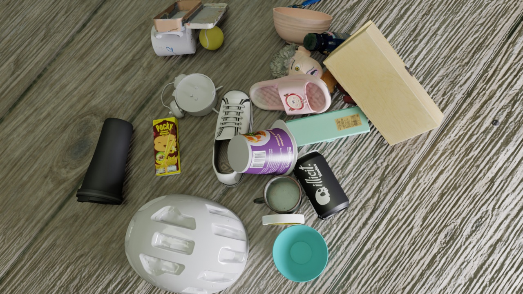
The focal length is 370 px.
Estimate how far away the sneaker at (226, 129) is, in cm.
91.2
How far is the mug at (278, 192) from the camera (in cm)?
86.3
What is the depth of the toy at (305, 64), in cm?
90.9
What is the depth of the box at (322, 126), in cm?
87.2
